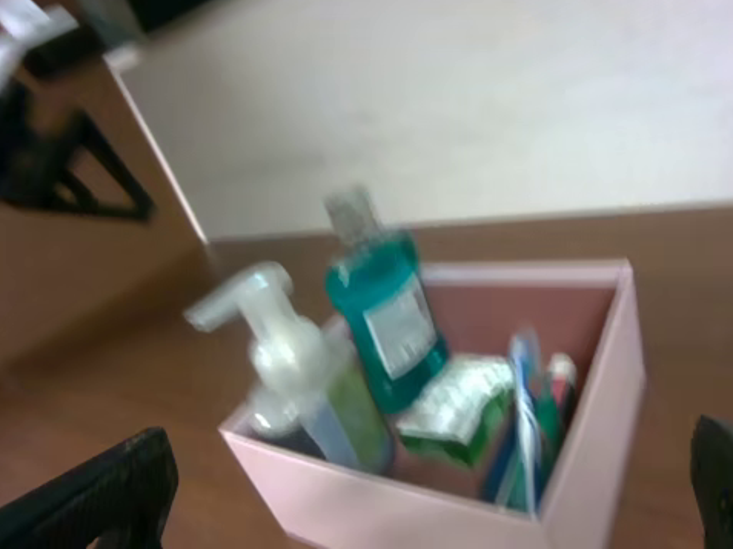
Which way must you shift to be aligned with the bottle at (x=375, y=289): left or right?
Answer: Left
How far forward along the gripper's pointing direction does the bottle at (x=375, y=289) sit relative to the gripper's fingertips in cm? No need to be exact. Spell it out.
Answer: Twenty-four centimetres
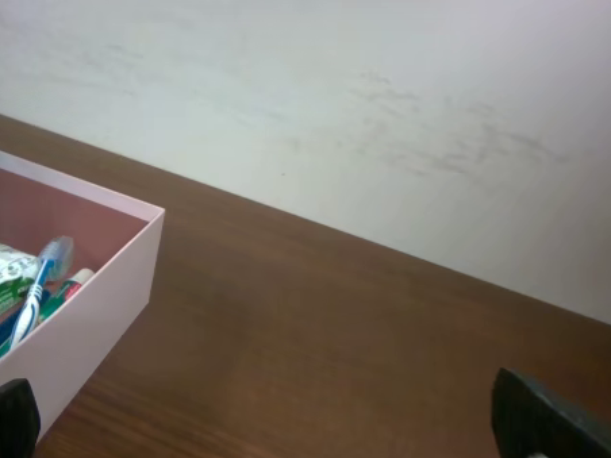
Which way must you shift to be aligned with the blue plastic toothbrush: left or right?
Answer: Left
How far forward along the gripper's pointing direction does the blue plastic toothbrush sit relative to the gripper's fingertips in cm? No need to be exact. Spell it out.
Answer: Twenty-three centimetres
